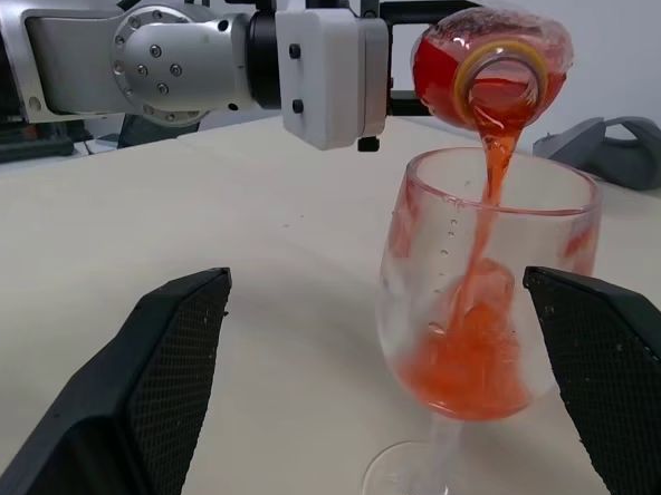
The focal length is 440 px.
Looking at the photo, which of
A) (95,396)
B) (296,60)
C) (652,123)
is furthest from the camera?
(652,123)

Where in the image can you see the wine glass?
(478, 308)

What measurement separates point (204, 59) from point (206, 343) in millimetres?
174

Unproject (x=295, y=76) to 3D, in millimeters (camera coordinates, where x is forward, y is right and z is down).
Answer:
(193, -16, -76)

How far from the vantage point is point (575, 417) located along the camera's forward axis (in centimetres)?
8.5

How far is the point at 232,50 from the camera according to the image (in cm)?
21.1

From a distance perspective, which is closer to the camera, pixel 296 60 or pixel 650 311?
pixel 650 311

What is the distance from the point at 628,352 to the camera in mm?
68

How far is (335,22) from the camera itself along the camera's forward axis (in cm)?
16.9

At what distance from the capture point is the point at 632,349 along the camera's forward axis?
2.64 inches

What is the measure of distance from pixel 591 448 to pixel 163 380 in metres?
0.075

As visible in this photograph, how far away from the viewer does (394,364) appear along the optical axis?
0.577 feet

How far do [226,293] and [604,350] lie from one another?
75mm

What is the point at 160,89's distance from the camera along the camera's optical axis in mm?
226

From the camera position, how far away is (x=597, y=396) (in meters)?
0.076

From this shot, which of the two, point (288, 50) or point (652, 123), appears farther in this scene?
point (652, 123)

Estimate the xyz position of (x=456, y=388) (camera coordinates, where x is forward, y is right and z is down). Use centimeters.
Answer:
(15.9, 4.5, 5.1)

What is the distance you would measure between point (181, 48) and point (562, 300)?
0.204m
